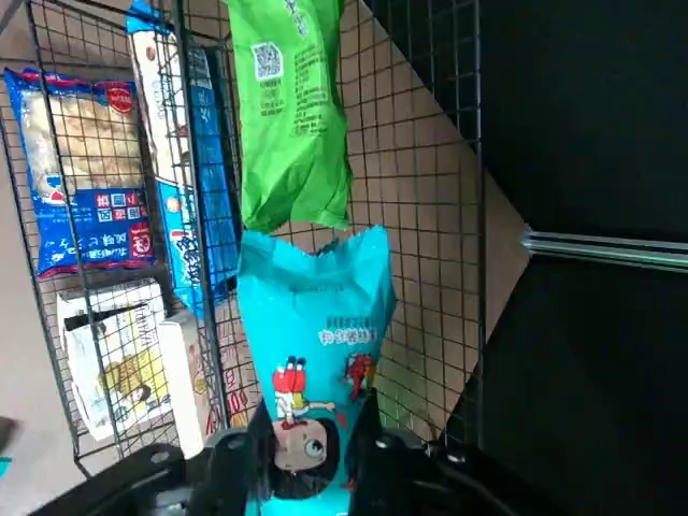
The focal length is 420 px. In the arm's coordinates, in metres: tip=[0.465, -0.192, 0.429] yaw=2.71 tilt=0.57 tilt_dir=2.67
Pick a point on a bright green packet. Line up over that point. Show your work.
Bright green packet: pixel (292, 108)
Where the gripper would land: (190, 295)
Error right in the picture ≈ 0.010 m
Error up in the picture ≈ 0.116 m
Picture right, in the arm's axes = (cos(yaw), sin(yaw)) = (cos(2.71), sin(2.71)) = (-0.908, 0.418)
Picture up, in the arm's axes = (-sin(yaw), cos(yaw)) = (-0.418, -0.908)
Move = error right × picture right + error up × picture up = 0.010 × (-0.908, 0.418) + 0.116 × (-0.418, -0.908) = (-0.058, -0.101) m
Goal = tip + move = (0.465, -0.192) + (-0.058, -0.101) = (0.407, -0.293) m
Distance to move = √((-0.058)² + (-0.101)²) = 0.116 m
Already lined up (within 0.02 m)? 0.116 ≥ 0.02, so no
